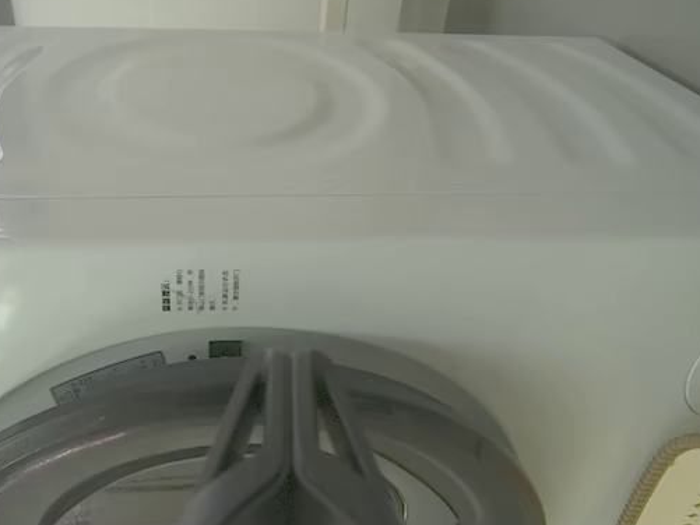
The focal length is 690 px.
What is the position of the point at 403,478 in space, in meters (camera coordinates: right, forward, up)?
(0.034, 0.458, -0.145)

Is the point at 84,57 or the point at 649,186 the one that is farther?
the point at 84,57

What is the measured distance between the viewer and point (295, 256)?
15.93 inches

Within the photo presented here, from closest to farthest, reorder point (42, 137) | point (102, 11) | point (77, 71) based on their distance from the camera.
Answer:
point (42, 137)
point (77, 71)
point (102, 11)

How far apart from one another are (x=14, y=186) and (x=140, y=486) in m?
0.222

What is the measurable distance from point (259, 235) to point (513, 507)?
0.871ft

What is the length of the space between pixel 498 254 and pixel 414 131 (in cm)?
17.3

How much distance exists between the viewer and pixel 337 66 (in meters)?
0.726

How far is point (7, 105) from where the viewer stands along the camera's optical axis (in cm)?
54.5

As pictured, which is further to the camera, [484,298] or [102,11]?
[102,11]

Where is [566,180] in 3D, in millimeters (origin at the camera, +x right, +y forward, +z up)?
(148, 503, 56)

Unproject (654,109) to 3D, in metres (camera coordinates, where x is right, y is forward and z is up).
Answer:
(0.271, 0.666, 0.137)

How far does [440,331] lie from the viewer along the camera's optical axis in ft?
1.488

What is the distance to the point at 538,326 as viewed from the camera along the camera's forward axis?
46.7 cm

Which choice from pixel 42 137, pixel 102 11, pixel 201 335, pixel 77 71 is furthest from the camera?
pixel 102 11

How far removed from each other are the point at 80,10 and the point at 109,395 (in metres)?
1.083

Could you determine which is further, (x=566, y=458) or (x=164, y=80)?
(x=164, y=80)

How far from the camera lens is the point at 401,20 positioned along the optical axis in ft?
4.470

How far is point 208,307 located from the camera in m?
0.410

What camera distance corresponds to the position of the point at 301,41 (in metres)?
0.814

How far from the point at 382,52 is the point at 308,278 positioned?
1.522 feet

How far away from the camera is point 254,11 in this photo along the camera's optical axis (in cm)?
132.0

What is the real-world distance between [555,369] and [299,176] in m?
0.221
